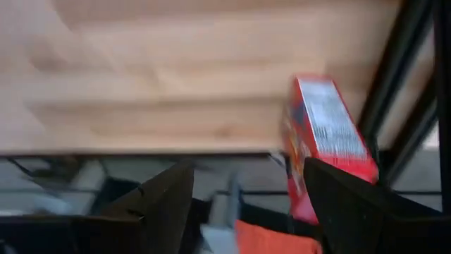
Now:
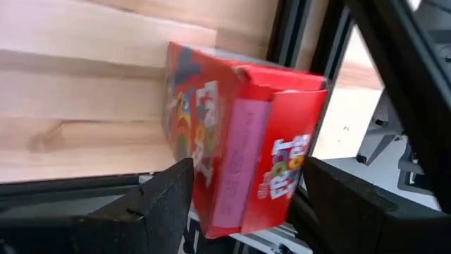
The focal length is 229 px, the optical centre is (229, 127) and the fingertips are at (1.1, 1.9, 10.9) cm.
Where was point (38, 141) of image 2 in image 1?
[219, 132]
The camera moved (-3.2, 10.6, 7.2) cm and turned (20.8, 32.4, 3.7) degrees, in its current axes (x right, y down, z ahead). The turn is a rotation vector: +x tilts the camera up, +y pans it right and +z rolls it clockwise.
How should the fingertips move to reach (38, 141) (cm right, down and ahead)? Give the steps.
In image 1: (219, 132)
Lens distortion: small
With the camera's turn undone = (219, 132) rotated by (-20.8, -32.4, -3.7) degrees = (63, 240)
Parallax in y = 240 - 141 = 99 px
Pixels from centre = 240 - 127 = 113 px
Depth = (focal length * move down - pixels from centre * move ahead) / parallax = (229 * 10.6 - 113 * 7.2) / 99 = (2427.4 - 813.6) / 99 = 1613.8 / 99 = 16.3 cm
Right of the camera = (x - centre x) * depth / focal length = (38 - 229) * 16.3 / 229 = -13.6 cm
Down from the camera = (y - centre y) * depth / focal length = (141 - 127) * 16.3 / 229 = 1.0 cm
Offset = (right, down, depth) - fingertips = (-13.6, 1.0, 16.3) - (1.1, 1.9, 10.9) = (-14.7, -0.9, 5.4) cm
Between the fingers? no
